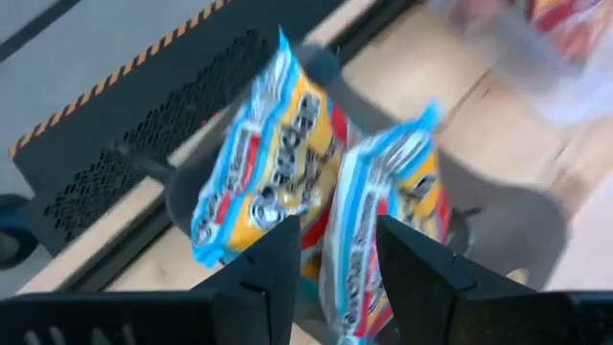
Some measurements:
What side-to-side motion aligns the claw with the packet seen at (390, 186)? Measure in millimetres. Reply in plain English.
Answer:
With respect to the gripper tips, the lateral displacement of the packet seen at (390, 186) is 30mm to the right.
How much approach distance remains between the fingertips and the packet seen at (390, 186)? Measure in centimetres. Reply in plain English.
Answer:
The gripper's remaining advance to be level with the packet seen at (390, 186) is 4.6cm.
